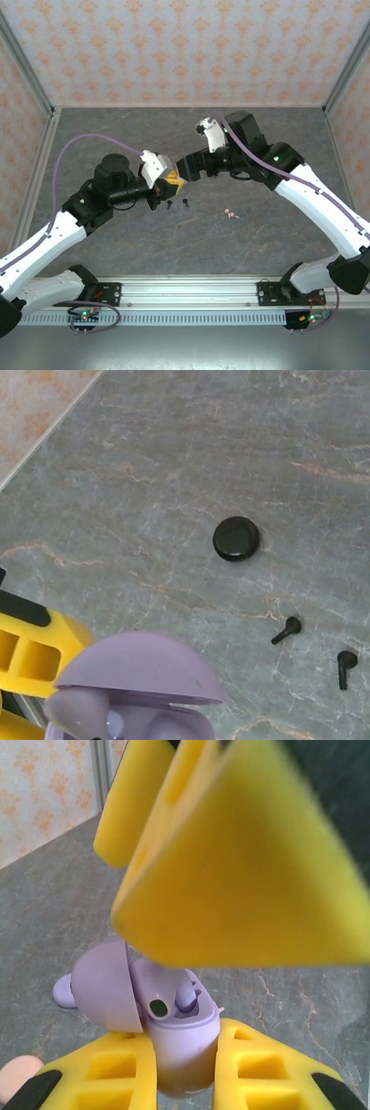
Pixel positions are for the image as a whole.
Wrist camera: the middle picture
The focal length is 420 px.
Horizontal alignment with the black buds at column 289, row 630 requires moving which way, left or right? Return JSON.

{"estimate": "right"}

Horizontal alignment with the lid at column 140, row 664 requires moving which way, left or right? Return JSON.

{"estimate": "left"}

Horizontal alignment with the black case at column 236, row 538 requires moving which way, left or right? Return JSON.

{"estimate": "right"}

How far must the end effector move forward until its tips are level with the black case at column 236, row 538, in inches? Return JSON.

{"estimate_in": 12.2}

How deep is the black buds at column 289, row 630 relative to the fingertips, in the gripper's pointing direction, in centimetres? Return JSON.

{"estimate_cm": 23.2}

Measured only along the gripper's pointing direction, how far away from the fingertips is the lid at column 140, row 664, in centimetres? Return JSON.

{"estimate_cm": 1.4}

